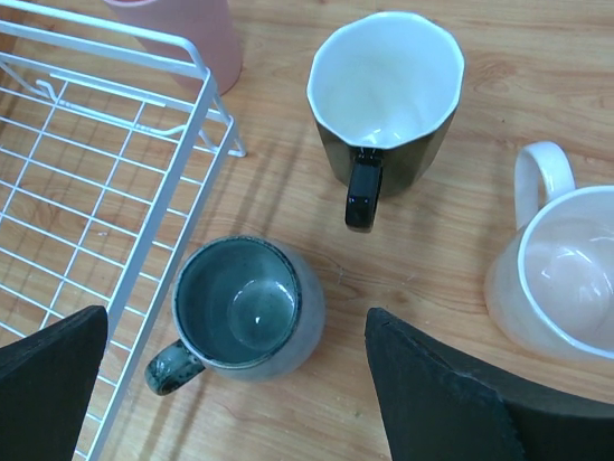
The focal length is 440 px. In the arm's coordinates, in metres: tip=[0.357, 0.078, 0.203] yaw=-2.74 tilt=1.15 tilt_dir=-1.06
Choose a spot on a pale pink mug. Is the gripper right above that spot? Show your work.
Pale pink mug: pixel (569, 278)
Going straight down, the gripper lands at: (283, 344)
Gap right in the picture ≈ 0.184 m
Gap up in the picture ≈ 0.047 m
Picture right, in the arm's axes = (cos(yaw), sin(yaw)) = (cos(-2.74), sin(-2.74)) = (-0.920, -0.391)
Picture up, in the arm's axes = (-sin(yaw), cos(yaw)) = (0.391, -0.920)
Move = gap right × picture right + gap up × picture up = 0.184 × (-0.920, -0.391) + 0.047 × (0.391, -0.920) = (-0.151, -0.115) m
New position = tip + move = (0.357, 0.078) + (-0.151, -0.115) = (0.206, -0.037) m
Length of the move = √((-0.151)² + (-0.115)²) = 0.190 m
Lined up (within 0.02 m)? 0.190 ≥ 0.02, so no
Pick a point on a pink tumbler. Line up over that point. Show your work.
Pink tumbler: pixel (183, 24)
Going straight down, the gripper lands at: (283, 344)
Gap right in the picture ≈ -0.061 m
Gap up in the picture ≈ 0.216 m
Picture right, in the arm's axes = (cos(yaw), sin(yaw)) = (cos(-2.74), sin(-2.74)) = (-0.920, -0.391)
Picture up, in the arm's axes = (-sin(yaw), cos(yaw)) = (0.391, -0.920)
Move = gap right × picture right + gap up × picture up = -0.061 × (-0.920, -0.391) + 0.216 × (0.391, -0.920) = (0.141, -0.175) m
New position = tip + move = (0.357, 0.078) + (0.141, -0.175) = (0.498, -0.097) m
Length of the move = √(0.141² + (-0.175)²) = 0.225 m
Lined up before the move (within 0.02 m)? 0.225 ≥ 0.02, so no
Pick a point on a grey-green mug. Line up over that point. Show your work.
Grey-green mug: pixel (247, 304)
Going straight down, the gripper lands at: (283, 344)
Gap right in the picture ≈ -0.040 m
Gap up in the picture ≈ 0.038 m
Picture right, in the arm's axes = (cos(yaw), sin(yaw)) = (cos(-2.74), sin(-2.74)) = (-0.920, -0.391)
Picture up, in the arm's axes = (-sin(yaw), cos(yaw)) = (0.391, -0.920)
Move = gap right × picture right + gap up × picture up = -0.040 × (-0.920, -0.391) + 0.038 × (0.391, -0.920) = (0.052, -0.019) m
New position = tip + move = (0.357, 0.078) + (0.052, -0.019) = (0.409, 0.059) m
Length of the move = √(0.052² + (-0.019)²) = 0.055 m
Lined up before the move (within 0.02 m)? 0.055 ≥ 0.02, so no
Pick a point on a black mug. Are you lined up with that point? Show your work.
Black mug: pixel (385, 97)
Going straight down, the gripper lands at: (283, 344)
Gap right in the picture ≈ 0.070 m
Gap up in the picture ≈ 0.171 m
Picture right, in the arm's axes = (cos(yaw), sin(yaw)) = (cos(-2.74), sin(-2.74)) = (-0.920, -0.391)
Picture up, in the arm's axes = (-sin(yaw), cos(yaw)) = (0.391, -0.920)
Move = gap right × picture right + gap up × picture up = 0.070 × (-0.920, -0.391) + 0.171 × (0.391, -0.920) = (0.002, -0.185) m
New position = tip + move = (0.357, 0.078) + (0.002, -0.185) = (0.359, -0.107) m
Length of the move = √(0.002² + (-0.185)²) = 0.185 m
Lined up (within 0.02 m)? 0.185 ≥ 0.02, so no
